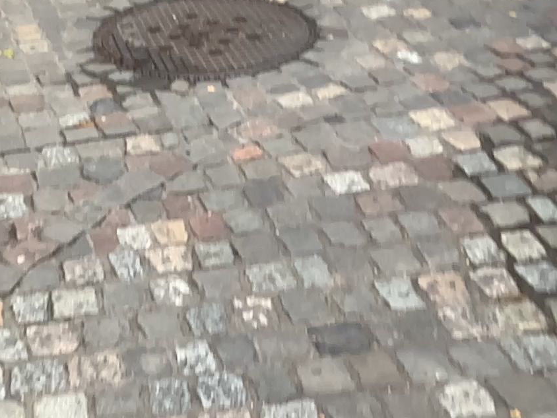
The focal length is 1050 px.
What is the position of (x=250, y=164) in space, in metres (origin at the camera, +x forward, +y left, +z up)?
(2.69, 0.07, 0.11)

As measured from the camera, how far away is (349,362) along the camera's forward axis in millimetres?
2084

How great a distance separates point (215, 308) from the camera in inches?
86.6

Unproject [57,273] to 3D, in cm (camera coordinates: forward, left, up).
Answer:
(227, 48, -14)

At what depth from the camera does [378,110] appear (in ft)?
9.72

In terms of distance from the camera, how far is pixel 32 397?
194 cm

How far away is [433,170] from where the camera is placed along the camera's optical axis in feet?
8.88

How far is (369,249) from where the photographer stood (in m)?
2.41

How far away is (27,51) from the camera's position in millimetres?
3275

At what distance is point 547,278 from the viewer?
2.36 m

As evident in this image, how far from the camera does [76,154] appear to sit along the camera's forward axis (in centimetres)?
272

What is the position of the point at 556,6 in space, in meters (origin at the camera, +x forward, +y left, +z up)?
(3.64, -0.92, 0.68)
